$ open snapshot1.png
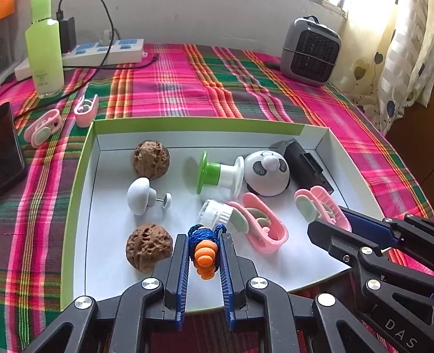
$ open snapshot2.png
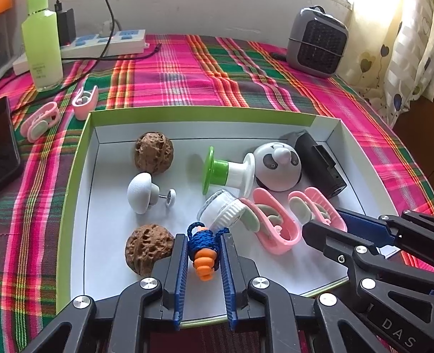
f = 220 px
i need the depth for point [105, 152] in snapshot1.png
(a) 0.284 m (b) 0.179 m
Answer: b
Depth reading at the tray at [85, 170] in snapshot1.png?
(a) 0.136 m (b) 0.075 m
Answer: a
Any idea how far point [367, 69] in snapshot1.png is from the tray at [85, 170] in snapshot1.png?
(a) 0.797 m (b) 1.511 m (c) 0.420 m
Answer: a
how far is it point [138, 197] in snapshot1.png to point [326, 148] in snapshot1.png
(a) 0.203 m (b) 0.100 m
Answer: a
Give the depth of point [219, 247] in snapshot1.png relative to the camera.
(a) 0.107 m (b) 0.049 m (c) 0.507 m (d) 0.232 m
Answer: a
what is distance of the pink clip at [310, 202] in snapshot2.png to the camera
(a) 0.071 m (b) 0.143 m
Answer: b
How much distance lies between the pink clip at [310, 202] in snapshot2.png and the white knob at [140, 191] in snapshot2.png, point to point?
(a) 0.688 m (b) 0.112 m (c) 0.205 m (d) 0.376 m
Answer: b
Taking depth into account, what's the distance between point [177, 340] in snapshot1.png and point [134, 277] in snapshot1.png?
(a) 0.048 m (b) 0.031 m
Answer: a
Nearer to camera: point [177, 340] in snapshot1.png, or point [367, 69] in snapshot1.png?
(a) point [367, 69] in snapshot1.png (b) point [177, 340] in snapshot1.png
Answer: b
